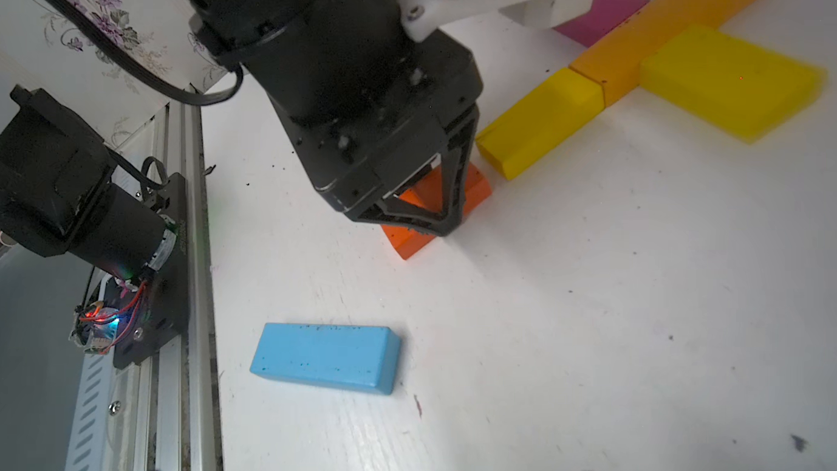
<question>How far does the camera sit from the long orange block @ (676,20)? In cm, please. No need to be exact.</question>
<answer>Approx. 20 centimetres</answer>
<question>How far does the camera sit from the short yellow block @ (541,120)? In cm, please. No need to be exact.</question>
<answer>Approx. 22 centimetres</answer>
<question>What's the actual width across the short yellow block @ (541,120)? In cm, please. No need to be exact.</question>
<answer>Approx. 3 centimetres</answer>
